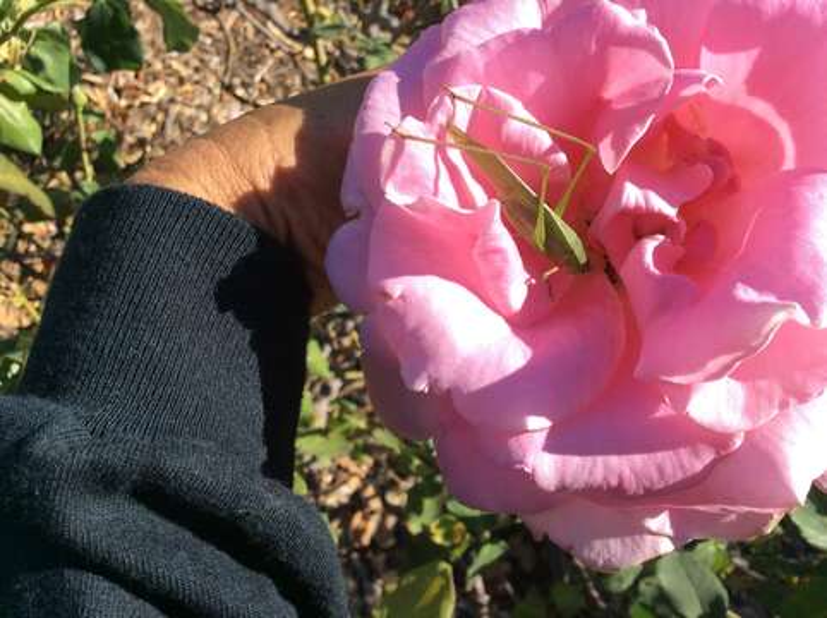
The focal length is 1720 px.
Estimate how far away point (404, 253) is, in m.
0.411
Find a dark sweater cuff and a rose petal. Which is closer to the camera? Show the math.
Dark sweater cuff: at (175, 327), depth ≈ 49.1 cm
Rose petal: at (503, 351), depth ≈ 41.0 cm
Compare the depths: 41.0 < 49.1
Closer to the camera: rose petal
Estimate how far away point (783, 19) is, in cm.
40.3
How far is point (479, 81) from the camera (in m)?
0.417
